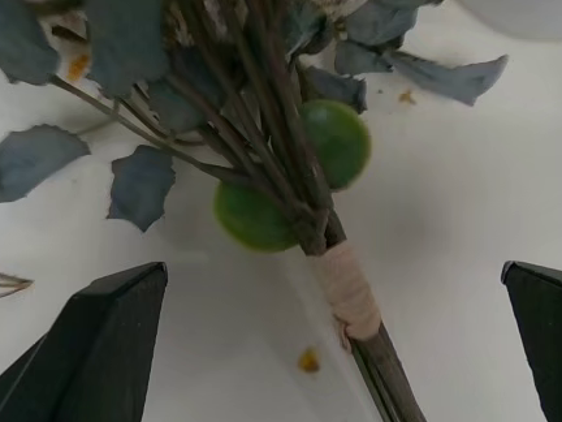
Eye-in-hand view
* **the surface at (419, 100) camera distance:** 17.0 cm
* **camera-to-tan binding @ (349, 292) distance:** 13.1 cm
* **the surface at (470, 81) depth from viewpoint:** 15.7 cm
